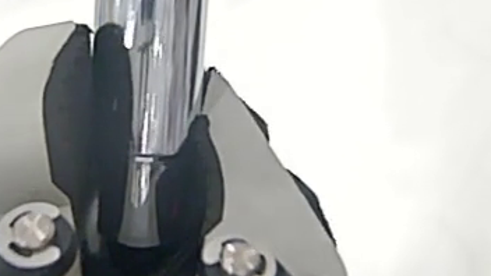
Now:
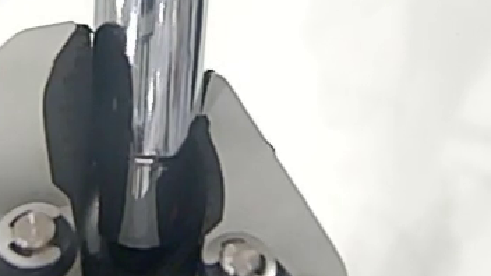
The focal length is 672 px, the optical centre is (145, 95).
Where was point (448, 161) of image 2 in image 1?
out of view
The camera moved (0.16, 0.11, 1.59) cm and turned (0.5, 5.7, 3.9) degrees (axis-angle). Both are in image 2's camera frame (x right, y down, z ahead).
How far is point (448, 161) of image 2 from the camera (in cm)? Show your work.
Same point in image 1: out of view, so can't triangulate
Depth ≈ 34.5 cm
